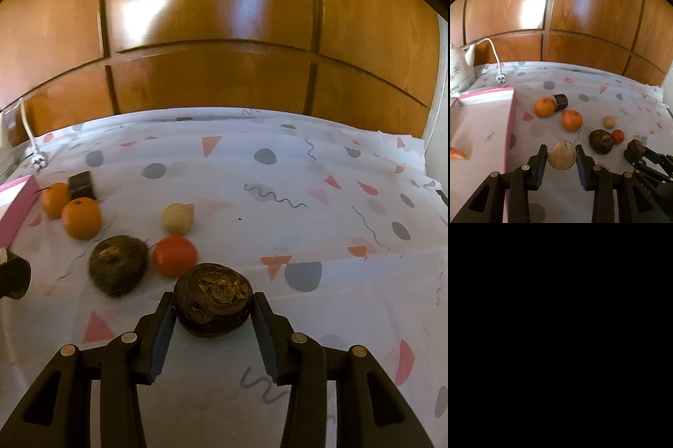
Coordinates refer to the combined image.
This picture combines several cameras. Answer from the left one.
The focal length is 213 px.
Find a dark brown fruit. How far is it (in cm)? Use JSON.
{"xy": [212, 305], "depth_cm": 10.3}
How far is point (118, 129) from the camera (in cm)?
33.1
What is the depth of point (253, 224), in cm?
18.4
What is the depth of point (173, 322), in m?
0.104
